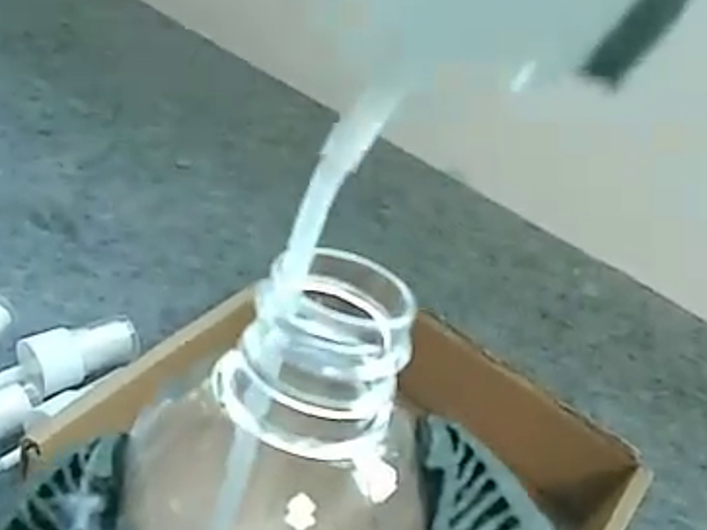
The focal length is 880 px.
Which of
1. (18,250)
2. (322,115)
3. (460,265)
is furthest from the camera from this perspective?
(322,115)

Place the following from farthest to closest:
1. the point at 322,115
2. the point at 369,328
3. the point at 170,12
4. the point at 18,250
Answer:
the point at 170,12 > the point at 322,115 > the point at 18,250 > the point at 369,328

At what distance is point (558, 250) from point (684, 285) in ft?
0.216

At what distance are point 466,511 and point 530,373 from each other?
304 mm

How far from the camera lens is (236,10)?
54.3cm

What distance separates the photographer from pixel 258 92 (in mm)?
526

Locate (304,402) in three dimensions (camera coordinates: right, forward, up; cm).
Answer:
(-0.6, 10.6, -1.7)

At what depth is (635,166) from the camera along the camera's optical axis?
18.08 inches

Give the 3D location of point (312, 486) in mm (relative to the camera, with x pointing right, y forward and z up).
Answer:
(-5, 106, -27)

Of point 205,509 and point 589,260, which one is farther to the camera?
point 589,260

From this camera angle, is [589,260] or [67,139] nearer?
[67,139]

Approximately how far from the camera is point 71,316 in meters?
0.348

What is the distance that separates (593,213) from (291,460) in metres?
0.400

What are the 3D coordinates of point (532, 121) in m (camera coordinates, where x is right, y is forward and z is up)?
(0.095, 0.477, 0.076)

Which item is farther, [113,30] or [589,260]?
[113,30]

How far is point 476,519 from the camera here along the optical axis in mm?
102

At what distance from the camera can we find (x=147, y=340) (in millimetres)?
350

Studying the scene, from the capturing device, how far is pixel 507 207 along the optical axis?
50.3cm

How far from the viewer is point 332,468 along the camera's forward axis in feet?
0.351

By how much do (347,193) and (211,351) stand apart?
0.571 feet

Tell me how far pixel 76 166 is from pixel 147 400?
0.175 metres

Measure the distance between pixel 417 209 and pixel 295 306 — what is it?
1.241ft

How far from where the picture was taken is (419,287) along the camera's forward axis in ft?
1.399
